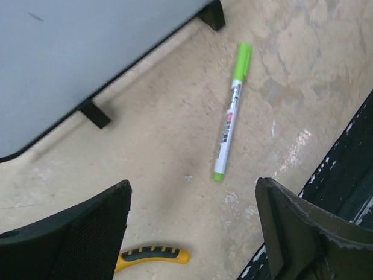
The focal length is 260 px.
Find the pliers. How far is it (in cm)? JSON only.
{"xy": [151, 255], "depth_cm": 22.7}
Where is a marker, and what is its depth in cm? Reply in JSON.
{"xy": [231, 117], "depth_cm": 25.2}
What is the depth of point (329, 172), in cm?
26.5
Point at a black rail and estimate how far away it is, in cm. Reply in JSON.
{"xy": [362, 174], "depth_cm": 26.6}
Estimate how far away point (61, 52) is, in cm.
18.1
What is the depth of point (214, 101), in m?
0.262
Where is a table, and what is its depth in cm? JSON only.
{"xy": [151, 143], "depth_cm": 25.1}
